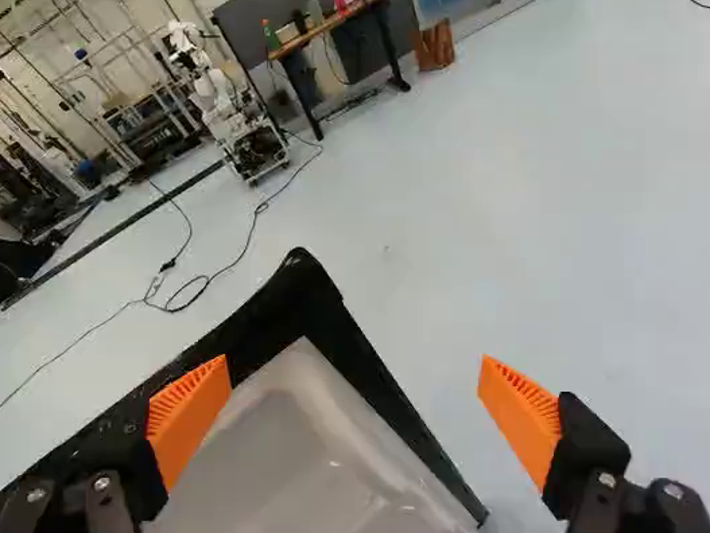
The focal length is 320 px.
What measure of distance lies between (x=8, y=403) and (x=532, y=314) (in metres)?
3.153

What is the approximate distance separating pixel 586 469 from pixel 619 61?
268.8cm

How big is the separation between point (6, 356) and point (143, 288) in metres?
1.526

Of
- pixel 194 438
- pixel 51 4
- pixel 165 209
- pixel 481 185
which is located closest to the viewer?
pixel 194 438

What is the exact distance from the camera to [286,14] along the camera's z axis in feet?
9.585

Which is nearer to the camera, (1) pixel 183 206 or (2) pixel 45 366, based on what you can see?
(2) pixel 45 366

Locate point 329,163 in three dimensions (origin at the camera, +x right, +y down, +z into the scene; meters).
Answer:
(-0.202, -0.812, 2.640)

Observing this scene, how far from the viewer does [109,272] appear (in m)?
2.970

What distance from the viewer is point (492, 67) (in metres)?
2.657

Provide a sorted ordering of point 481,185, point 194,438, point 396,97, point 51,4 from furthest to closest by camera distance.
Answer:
point 51,4, point 396,97, point 481,185, point 194,438

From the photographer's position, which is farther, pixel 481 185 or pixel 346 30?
pixel 346 30

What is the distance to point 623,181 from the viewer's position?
4.104ft

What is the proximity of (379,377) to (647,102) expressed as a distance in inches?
82.39

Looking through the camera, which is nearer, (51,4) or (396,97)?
(396,97)

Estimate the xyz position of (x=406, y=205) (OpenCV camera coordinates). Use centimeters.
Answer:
(27.7, -32.2, 175.3)

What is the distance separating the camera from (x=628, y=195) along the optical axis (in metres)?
1.188

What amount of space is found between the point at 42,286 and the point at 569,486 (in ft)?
16.750

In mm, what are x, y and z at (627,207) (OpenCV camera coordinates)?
(980, -209, 1152)

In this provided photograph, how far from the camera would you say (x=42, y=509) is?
0.087 metres

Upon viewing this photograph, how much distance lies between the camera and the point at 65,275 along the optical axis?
11.650ft

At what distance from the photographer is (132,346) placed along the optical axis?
1.862 m

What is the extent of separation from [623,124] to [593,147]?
0.668ft

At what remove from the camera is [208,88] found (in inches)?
97.66
